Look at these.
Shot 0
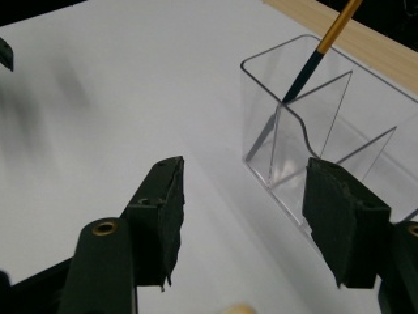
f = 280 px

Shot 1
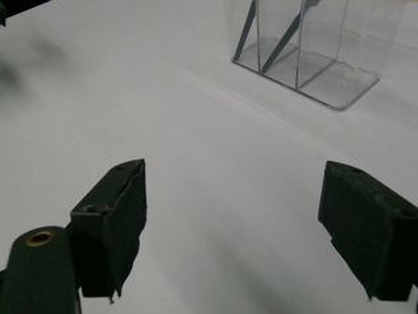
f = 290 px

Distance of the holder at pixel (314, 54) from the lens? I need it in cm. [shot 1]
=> Approximately 20.7 cm.
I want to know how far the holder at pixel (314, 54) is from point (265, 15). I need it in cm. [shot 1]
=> Approximately 4.9 cm.
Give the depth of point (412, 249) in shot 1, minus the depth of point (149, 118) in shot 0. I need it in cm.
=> -24.1 cm.
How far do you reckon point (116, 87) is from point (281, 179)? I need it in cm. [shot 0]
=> Approximately 23.9 cm.
